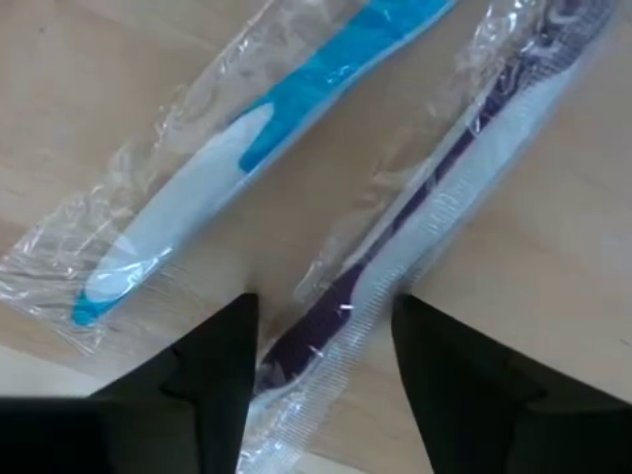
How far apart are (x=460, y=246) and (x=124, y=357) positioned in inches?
3.06

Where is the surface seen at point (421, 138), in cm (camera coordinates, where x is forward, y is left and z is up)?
(8.0, -1.9, 1.8)

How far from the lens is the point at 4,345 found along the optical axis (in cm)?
9.1

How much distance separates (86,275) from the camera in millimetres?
86

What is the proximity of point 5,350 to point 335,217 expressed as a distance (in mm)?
80

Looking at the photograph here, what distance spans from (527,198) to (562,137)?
12 millimetres

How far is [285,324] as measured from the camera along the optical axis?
9.5 centimetres

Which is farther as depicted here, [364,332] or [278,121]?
[364,332]

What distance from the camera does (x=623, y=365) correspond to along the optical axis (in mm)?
106

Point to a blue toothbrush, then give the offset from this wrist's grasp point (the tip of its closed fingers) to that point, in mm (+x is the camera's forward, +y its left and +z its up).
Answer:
(260, 131), offset (-33, 13, 38)

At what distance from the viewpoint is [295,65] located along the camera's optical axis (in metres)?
0.07

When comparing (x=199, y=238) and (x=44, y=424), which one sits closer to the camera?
(x=44, y=424)

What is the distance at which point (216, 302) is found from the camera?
0.297 feet

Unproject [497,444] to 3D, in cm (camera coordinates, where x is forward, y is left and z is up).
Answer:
(6.5, -2.7, -3.1)

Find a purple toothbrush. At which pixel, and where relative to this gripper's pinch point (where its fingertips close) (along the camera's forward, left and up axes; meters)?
[444,198], offset (-0.025, -0.022, 0.027)

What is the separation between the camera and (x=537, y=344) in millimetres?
102

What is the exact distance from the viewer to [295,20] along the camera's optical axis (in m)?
0.07

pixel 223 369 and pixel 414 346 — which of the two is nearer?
pixel 223 369

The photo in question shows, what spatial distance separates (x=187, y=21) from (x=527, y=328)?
93 mm
